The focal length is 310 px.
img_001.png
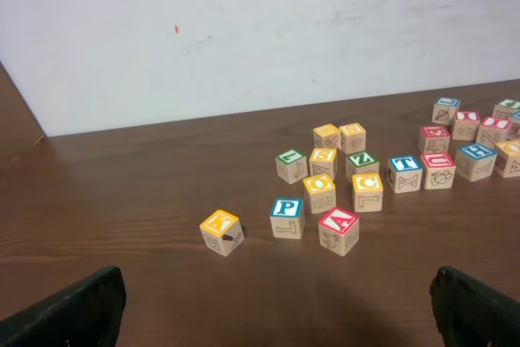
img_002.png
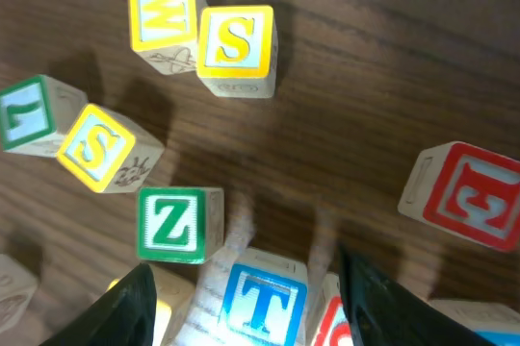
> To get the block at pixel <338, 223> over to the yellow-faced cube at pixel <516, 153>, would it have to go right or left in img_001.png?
right
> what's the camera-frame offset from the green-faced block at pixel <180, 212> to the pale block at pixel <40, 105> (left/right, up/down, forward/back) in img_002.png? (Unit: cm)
left: 6.8 cm, up: 4.7 cm, forward: 1.6 cm
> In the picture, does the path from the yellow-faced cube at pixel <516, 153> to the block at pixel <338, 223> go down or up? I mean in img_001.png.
down
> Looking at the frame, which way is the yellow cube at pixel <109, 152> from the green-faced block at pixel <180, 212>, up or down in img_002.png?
up
